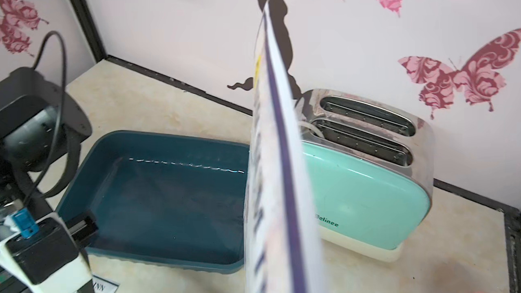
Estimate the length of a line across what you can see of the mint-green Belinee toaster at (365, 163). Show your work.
True size: about 25.5 cm
Opposite edges: (365, 99), (365, 254)
Size in the image = 254 - 99 = 155 px
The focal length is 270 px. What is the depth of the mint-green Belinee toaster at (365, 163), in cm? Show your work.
Depth = focal length * true size / size in the image = 270 * 25.5 / 155 = 44.4 cm
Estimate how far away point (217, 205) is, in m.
0.574
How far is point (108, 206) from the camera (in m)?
0.563
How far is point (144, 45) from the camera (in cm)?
80.1
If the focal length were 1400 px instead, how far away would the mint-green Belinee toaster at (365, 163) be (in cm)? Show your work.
Depth = focal length * true size / size in the image = 1400 * 25.5 / 155 = 230.3 cm
